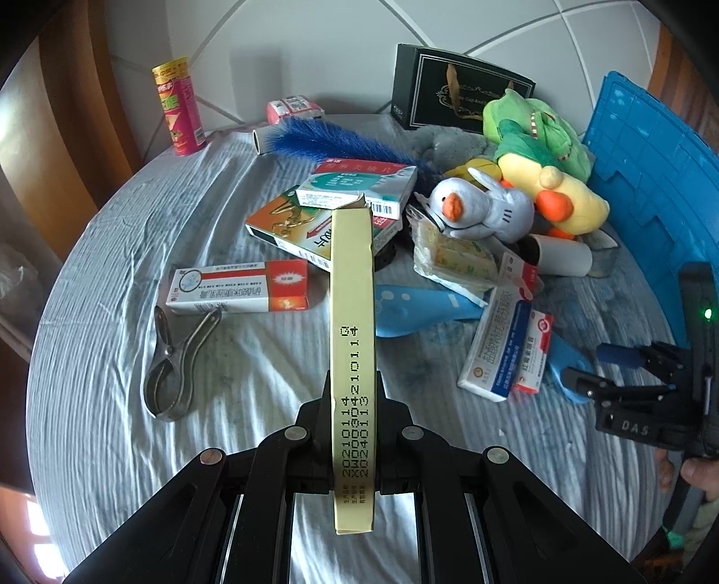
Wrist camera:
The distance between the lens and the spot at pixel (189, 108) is 33 centimeters.
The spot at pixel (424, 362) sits 21 centimeters from the camera.
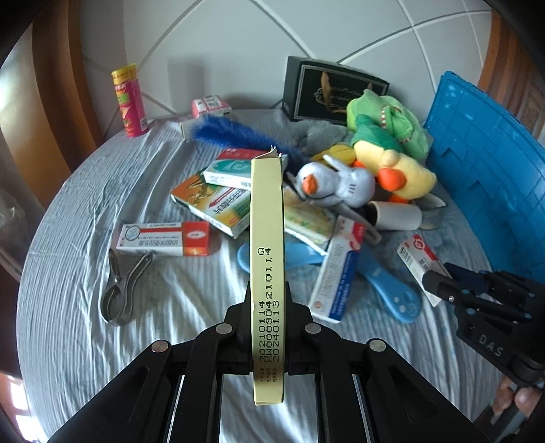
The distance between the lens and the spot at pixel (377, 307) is 23 centimeters.
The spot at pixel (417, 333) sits 21 centimeters from the camera.
